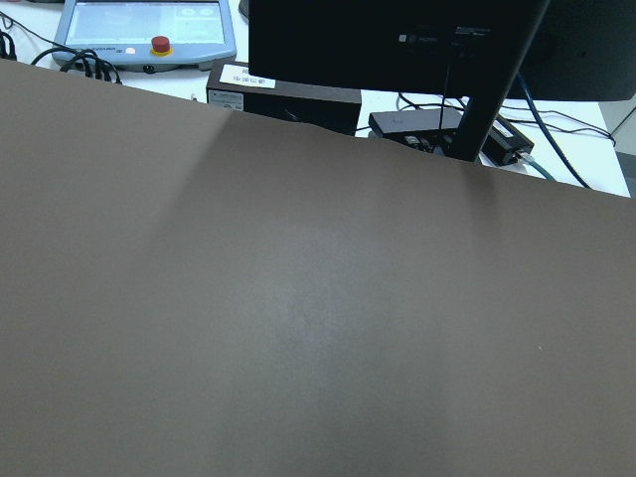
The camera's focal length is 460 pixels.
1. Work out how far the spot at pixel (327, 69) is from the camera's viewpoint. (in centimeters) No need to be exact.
about 56 centimeters
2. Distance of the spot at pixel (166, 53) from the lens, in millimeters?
about 755 millimeters
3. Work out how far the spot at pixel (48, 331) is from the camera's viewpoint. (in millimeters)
about 360 millimeters
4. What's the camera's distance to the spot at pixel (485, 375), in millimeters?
about 381 millimeters
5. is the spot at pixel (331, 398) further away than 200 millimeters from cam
yes
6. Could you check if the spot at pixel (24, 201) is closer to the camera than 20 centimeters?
no
